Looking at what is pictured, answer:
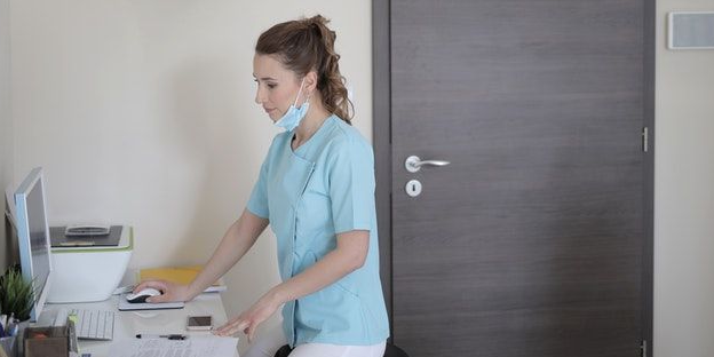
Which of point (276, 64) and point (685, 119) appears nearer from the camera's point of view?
point (276, 64)

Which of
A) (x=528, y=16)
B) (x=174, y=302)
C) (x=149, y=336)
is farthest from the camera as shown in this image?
(x=528, y=16)

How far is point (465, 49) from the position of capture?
3.10 m

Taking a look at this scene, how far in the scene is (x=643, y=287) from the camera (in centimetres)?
333

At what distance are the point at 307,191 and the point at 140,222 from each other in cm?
98

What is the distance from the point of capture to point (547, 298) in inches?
128

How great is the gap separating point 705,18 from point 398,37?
1.07 metres

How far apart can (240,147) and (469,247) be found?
0.82 meters

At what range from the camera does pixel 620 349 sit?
11.0 ft

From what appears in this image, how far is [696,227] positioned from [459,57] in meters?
1.04

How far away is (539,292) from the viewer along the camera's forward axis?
3.24 metres

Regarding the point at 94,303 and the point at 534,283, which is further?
the point at 534,283

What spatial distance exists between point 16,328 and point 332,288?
684 mm

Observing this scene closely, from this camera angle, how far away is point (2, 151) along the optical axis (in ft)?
8.56

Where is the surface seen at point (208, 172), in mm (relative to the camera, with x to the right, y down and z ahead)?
(-463, -20, 2988)

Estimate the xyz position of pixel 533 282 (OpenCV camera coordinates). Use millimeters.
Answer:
(588, 345, 3227)

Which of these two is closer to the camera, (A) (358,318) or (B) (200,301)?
(A) (358,318)

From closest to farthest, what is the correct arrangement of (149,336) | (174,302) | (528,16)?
1. (149,336)
2. (174,302)
3. (528,16)

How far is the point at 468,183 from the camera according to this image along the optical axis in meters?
3.13

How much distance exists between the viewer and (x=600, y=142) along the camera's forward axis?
3.24 metres

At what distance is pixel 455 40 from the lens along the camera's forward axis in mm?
3082

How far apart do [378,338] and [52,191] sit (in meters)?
1.25

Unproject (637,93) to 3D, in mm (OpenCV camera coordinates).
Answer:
(939, -285, 3252)
